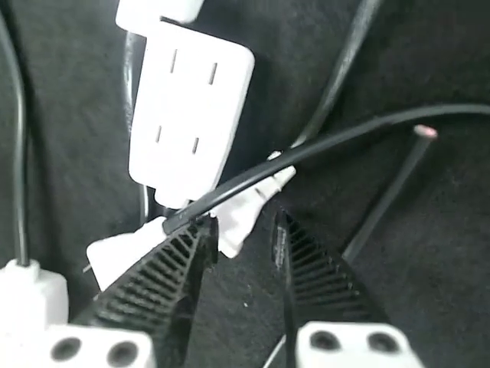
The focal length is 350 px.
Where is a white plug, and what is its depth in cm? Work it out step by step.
Location: (136, 15)
Edge pixels: (115, 18), (195, 18)
Apparent span = 195 - 115 = 80 px
Physical span ≈ 2.3 cm
Depth = focal length * physical span / apparent span = 350 * 2.3 / 80 = 10.1 cm
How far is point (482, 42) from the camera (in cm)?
9.9
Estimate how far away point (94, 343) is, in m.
0.074
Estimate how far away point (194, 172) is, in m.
0.109
